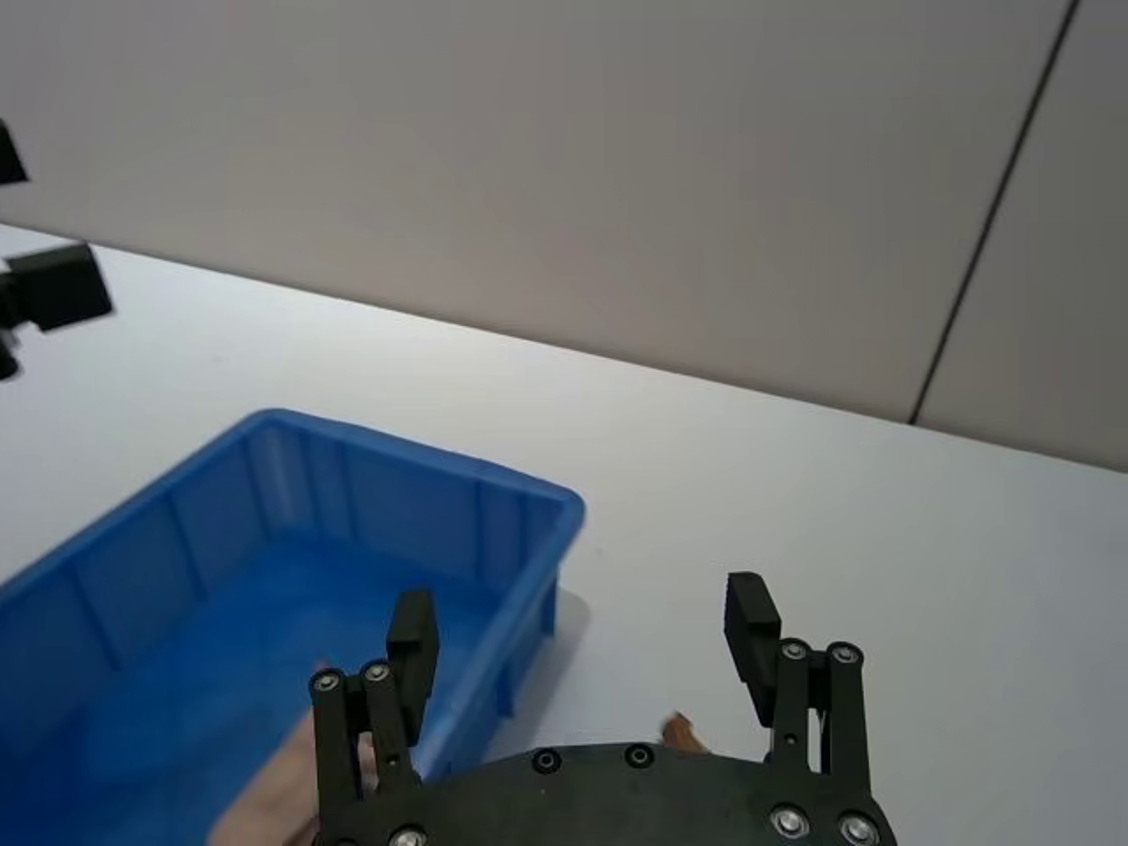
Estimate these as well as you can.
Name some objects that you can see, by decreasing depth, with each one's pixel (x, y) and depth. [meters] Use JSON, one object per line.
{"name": "blue plastic bin", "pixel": [152, 661], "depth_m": 0.299}
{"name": "beige object", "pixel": [279, 806], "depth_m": 0.224}
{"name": "small brown object", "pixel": [677, 732], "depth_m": 0.219}

